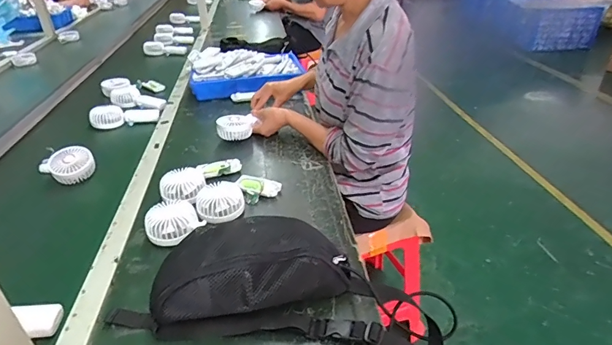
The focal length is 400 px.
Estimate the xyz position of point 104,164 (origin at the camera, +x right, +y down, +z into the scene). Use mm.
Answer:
(-483, -20, 956)

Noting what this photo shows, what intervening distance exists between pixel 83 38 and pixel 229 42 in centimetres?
96.7

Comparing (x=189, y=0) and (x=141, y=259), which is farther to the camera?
(x=189, y=0)

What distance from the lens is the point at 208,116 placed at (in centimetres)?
112.2

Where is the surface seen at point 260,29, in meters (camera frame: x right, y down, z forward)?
(-0.275, -0.861, 2.397)

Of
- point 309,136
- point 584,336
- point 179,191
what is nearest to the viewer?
point 179,191

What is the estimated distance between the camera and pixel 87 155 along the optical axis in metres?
0.89

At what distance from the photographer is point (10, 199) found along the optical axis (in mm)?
861

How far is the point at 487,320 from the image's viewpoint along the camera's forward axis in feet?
4.37

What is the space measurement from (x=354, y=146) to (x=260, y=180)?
0.702 ft

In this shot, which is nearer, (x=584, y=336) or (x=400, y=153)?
(x=400, y=153)

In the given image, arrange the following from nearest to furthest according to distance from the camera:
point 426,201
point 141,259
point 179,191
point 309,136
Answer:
point 141,259 < point 179,191 < point 309,136 < point 426,201

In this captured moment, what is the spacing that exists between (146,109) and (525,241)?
4.995 feet

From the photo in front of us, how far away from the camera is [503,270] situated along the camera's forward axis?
1499mm

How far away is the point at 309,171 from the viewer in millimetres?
871

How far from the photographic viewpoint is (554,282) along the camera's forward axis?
56.79 inches

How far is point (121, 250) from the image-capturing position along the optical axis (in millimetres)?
677

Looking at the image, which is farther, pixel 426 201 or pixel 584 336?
pixel 426 201

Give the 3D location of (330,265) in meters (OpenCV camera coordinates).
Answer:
(0.035, 0.132, 0.567)

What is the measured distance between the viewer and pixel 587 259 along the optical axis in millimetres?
1535

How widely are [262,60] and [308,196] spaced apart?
2.095ft

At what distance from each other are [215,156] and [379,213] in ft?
1.38

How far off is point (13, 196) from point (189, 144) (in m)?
0.39
